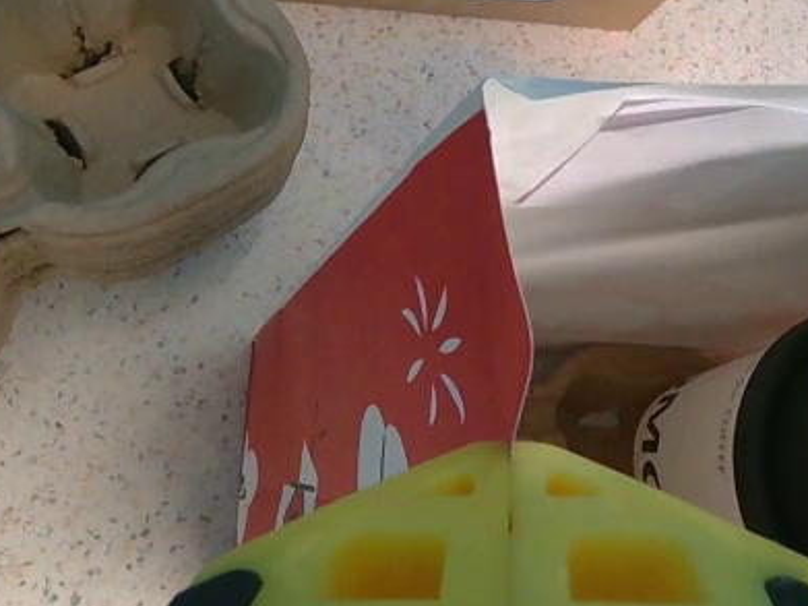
If you covered the right half of this photo with your hand, would most of the white cup @ (x=707, y=420) still be visible?
a: yes b: no
b
Gripper's leading side when heading for the white cup @ (x=707, y=420), camera view: left or right?
a: left b: right
b
